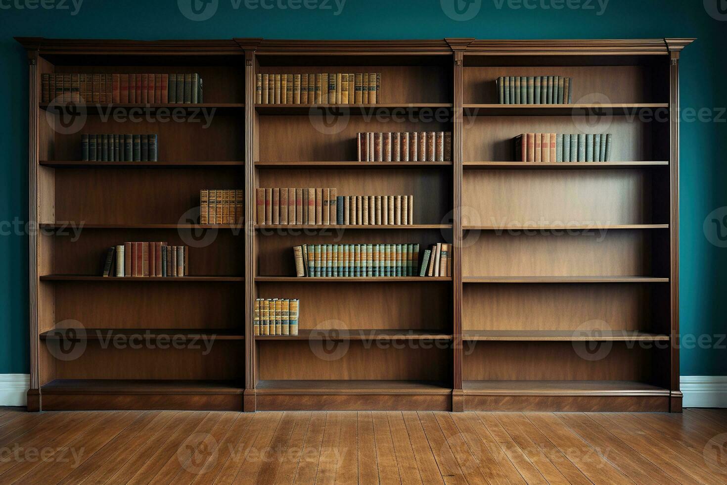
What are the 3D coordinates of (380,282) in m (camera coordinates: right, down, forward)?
(0.13, 0.30, 3.96)

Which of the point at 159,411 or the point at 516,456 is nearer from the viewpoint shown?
the point at 516,456

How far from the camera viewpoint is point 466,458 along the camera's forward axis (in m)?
2.88

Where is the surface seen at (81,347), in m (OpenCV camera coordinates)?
(-2.06, 0.77, 3.95)

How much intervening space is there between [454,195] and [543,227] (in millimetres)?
627

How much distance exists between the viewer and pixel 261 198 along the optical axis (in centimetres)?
369

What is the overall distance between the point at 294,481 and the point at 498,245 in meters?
2.20

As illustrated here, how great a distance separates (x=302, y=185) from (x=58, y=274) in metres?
1.89

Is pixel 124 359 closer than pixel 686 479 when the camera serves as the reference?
No

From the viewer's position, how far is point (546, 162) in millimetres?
3652

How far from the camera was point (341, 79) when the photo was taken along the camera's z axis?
371 centimetres

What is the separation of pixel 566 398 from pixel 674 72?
2.32 m

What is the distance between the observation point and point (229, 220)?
3.72m

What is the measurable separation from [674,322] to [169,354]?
140 inches

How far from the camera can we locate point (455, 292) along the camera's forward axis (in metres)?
3.68

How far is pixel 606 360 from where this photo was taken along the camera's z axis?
3939 millimetres

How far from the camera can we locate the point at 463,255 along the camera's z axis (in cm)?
395

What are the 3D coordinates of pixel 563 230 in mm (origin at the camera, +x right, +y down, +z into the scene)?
(1446, -84, 3896)

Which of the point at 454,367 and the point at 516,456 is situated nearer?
the point at 516,456

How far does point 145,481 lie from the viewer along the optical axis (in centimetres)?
261

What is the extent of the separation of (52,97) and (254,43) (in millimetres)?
1445
